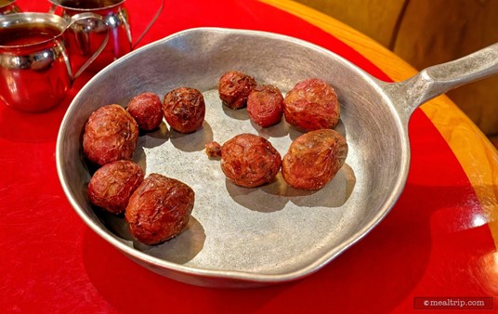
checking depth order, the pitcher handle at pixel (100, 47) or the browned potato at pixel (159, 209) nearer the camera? browned potato
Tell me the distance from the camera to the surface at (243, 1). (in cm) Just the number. 73.8
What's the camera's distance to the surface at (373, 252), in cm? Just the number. 49.2
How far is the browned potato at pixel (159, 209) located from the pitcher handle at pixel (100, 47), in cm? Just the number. 20.3
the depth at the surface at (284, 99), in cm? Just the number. 56.5
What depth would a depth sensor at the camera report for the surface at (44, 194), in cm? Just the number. 52.1
